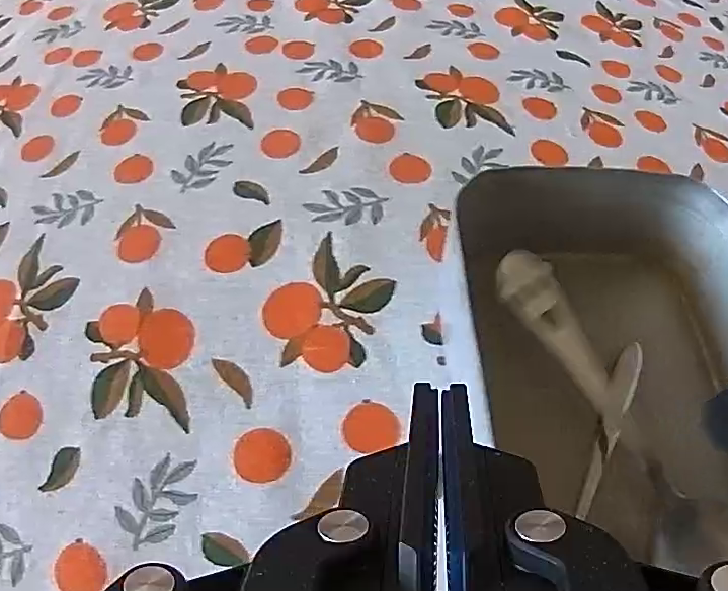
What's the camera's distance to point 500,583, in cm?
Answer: Close to 7.3 cm.
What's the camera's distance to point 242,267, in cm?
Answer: Close to 26.3 cm.
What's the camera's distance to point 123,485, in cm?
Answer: Close to 20.6 cm.
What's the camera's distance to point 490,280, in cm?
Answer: Close to 25.7 cm.
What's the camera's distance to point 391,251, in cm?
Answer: Close to 27.0 cm.
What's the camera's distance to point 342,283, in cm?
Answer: Close to 26.0 cm.
